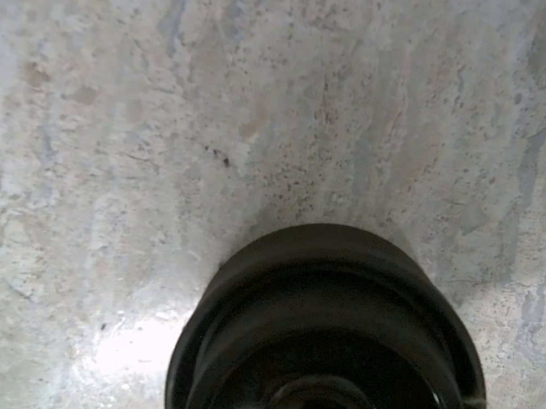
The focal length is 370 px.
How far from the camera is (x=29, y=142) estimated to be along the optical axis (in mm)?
120

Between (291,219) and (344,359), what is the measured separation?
48 millimetres

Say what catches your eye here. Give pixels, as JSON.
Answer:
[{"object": "loose lid", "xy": [326, 303]}]

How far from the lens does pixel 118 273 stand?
0.420ft

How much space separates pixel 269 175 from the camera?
117 millimetres

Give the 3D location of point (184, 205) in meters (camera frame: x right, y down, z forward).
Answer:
(-0.026, 0.001, 0.121)

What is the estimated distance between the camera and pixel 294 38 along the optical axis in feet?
0.352

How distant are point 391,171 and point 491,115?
0.111 feet

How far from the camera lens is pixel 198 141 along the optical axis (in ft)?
0.381

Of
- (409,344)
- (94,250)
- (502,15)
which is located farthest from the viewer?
(94,250)

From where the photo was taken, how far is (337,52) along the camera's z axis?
0.107 m

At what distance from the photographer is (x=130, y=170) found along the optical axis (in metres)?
0.120

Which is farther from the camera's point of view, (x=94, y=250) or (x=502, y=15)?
(x=94, y=250)

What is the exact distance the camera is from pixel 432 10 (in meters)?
0.103

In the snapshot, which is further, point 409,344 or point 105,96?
point 105,96

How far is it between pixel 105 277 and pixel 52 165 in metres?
0.036

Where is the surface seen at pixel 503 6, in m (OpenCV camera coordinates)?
(0.065, -0.052, 0.101)

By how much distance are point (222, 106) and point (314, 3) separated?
0.037 m
